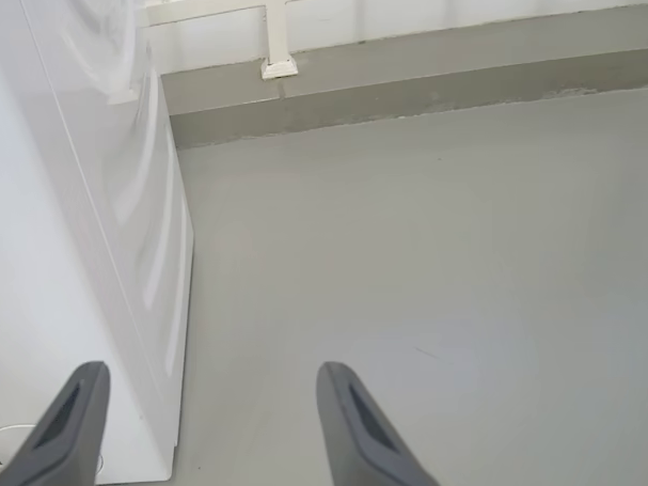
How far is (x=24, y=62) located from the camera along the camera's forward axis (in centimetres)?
23.1

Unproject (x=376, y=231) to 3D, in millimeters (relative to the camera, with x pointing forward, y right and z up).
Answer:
(758, 67, 14)

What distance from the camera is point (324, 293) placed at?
660 millimetres

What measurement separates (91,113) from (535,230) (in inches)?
23.24

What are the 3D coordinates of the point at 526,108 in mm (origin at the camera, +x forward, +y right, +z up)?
(1032, 340, 229)

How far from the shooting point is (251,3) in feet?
3.14

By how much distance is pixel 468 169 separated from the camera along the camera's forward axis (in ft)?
2.89

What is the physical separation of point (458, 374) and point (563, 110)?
2.106ft

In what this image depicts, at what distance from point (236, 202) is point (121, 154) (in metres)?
0.45

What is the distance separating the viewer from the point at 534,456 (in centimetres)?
47.8

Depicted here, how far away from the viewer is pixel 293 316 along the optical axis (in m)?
0.63

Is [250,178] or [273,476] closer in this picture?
[273,476]

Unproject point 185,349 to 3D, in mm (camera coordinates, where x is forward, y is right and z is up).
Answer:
(569, -154, -121)

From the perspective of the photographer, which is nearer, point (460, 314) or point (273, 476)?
point (273, 476)

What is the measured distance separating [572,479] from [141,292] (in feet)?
1.25

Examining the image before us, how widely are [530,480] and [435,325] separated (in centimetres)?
18.7

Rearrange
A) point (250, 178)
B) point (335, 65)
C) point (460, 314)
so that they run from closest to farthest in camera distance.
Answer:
point (460, 314) → point (250, 178) → point (335, 65)

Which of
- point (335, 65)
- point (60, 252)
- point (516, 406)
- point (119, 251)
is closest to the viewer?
point (60, 252)

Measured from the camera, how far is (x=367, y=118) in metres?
1.03

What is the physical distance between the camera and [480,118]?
101.5cm

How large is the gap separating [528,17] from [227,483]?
3.608 feet

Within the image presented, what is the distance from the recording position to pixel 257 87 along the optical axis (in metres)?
1.01
